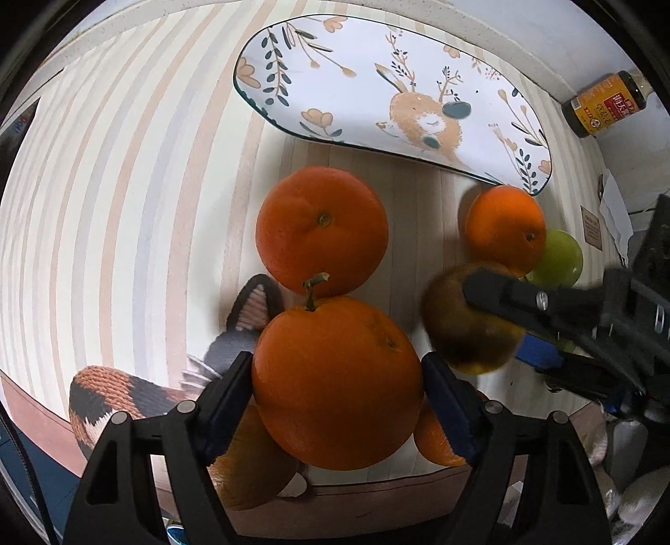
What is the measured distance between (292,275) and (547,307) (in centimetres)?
11.0

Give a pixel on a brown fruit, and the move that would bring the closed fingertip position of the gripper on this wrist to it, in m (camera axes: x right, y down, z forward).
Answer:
(250, 465), offset (-0.040, 0.050, -0.035)

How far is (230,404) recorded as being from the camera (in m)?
0.077

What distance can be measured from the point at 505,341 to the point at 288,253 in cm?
11.1

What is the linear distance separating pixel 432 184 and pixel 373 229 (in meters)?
0.090

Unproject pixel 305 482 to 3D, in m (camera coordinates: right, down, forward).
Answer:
(-0.023, 0.148, 0.151)

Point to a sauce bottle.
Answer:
[602, 105]

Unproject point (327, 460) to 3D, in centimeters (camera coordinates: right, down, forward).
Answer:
(-0.3, 7.1, 8.7)

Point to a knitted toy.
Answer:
(125, 398)

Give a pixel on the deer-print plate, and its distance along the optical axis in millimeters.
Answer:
(377, 88), 157 millimeters

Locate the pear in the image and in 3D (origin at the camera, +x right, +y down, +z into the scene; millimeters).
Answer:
(461, 334), at (60, 24, 111)

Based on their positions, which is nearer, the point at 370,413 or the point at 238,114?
the point at 370,413

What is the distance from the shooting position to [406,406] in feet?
0.299

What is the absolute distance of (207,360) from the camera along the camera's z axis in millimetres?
144

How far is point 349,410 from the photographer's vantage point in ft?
0.272

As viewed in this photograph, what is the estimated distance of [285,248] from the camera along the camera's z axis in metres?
0.107

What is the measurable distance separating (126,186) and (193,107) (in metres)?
0.079

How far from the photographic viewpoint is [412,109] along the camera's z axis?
16.1 centimetres

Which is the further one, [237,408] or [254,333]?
[254,333]

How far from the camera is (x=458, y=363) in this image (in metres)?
0.118

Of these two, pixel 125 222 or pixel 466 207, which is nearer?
pixel 125 222

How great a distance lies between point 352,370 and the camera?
0.085 m
